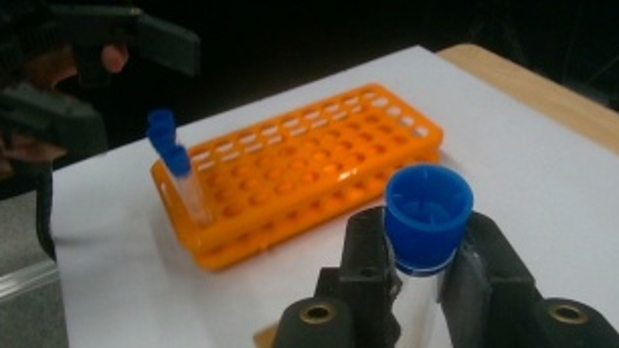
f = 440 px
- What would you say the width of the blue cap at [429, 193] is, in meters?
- Probably around 0.014 m.
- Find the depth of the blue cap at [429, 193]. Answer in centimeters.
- Close to 8.1 cm.
